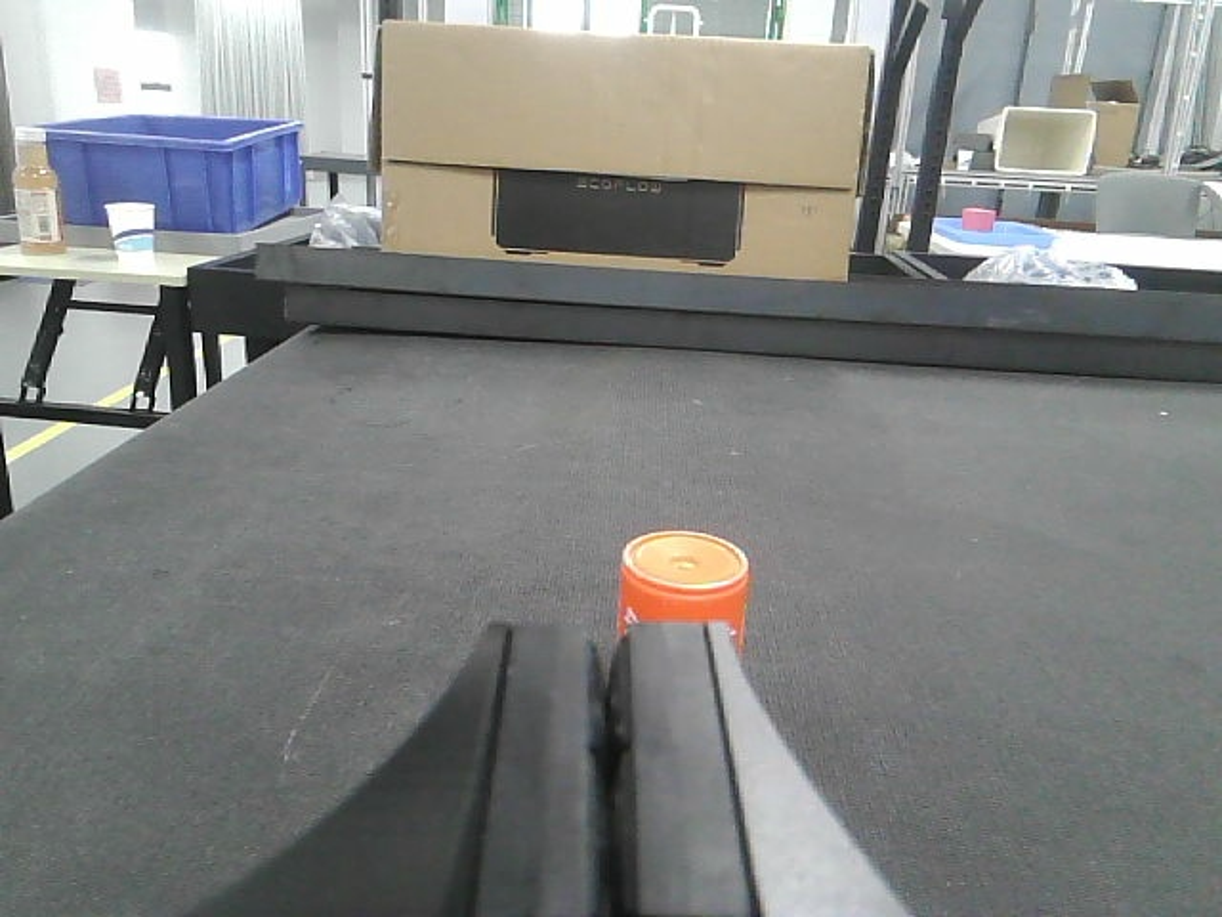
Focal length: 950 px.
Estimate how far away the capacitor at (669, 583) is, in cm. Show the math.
Actual size ≈ 4.5 cm
Endpoints: (621, 578), (748, 593)
Size in the image = √((748 - 621)² + (593 - 578)²) = 128 px
Depth = focal length × actual size / size in the image = 950 × 4.5 / 128 = 33.4 cm
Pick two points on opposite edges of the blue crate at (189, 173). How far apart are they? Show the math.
Actual size ≈ 43.3 cm
Endpoints: (54, 169), (302, 178)
Size in the image = √((302 - 54)² + (178 - 169)²) = 248 px
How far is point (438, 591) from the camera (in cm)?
46.0
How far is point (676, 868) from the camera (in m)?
0.071
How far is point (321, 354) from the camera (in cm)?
85.9
